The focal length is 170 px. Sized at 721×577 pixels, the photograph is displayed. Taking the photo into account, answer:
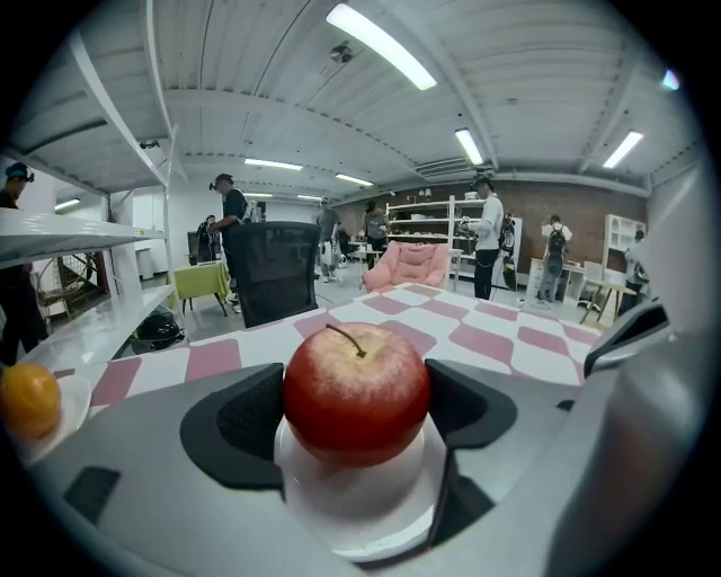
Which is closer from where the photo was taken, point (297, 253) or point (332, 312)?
point (332, 312)

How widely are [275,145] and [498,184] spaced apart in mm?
4996

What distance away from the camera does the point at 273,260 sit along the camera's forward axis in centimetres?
87.1

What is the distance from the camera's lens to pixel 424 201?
4.170 m

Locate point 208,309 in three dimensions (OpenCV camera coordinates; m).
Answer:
(-2.091, 0.347, 1.901)

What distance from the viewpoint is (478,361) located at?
15.7cm

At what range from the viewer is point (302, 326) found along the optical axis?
236 mm

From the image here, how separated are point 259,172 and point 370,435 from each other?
5156 millimetres

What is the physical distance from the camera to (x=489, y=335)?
0.201 metres

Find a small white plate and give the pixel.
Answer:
(361, 513)

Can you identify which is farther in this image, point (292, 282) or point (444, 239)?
point (444, 239)

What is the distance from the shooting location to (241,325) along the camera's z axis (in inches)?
64.36

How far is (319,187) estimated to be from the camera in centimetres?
512.8

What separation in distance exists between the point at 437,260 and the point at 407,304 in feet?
4.478

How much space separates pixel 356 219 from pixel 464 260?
11.585ft

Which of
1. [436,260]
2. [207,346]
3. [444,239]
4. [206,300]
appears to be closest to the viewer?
[207,346]

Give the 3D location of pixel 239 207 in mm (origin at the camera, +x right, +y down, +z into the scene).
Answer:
(-1331, -853, 1566)

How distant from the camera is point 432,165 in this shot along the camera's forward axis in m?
3.411
